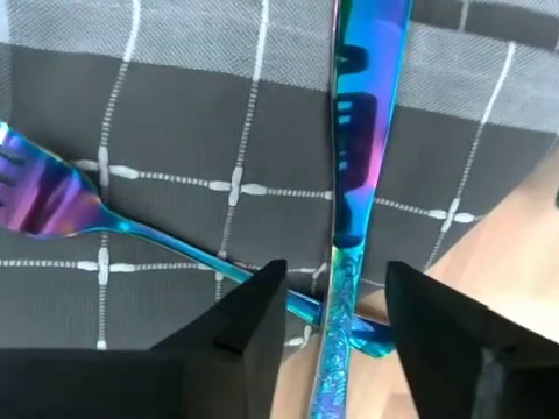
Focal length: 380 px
Prompt: From where this photo was taken, how far away is the grey checked cloth @ <148, 93>? [mm] No need to be exact. Don't use digits.
Response: One hundred one millimetres

Prompt: What is the distance between the camera and the blue fork @ <33, 191>? [mm] No need to be exact. Don't use digits.
Response: One hundred millimetres

Prompt: Could you work out the distance between the grey checked cloth @ <148, 93> and the iridescent blue utensil handle @ <359, 151>? [mm] No need to be exact. Don't use digits.
Response: Sixty millimetres

Prompt: how far away is pixel <405, 103> from the camera in this shot
[mm] No need to be exact. Don't use digits.
Response: One hundred five millimetres

Prompt: Depth estimate for the iridescent blue utensil handle @ <359, 151>, please. [mm] No need to be exact. Don't use digits.
Response: One hundred seven millimetres

Prompt: Estimate, in the real 3D scene, the distance from the blue fork @ <33, 191> to pixel <370, 163>. [mm] No need to be exact. Don't use digits.
Response: Ninety-two millimetres

